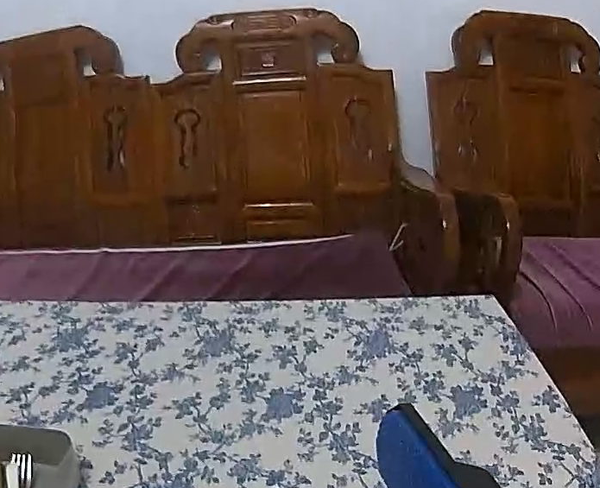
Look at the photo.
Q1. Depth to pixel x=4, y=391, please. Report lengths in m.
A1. 0.61 m.

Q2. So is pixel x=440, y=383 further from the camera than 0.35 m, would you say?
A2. yes

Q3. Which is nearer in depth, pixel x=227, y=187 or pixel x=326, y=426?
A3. I'd say pixel x=326, y=426.

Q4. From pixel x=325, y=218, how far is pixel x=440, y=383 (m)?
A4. They're about 0.87 m apart.

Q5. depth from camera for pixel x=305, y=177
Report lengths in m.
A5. Close to 1.49 m.

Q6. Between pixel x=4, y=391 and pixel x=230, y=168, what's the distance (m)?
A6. 0.99 m

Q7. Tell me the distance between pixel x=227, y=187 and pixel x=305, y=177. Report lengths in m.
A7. ~0.22 m

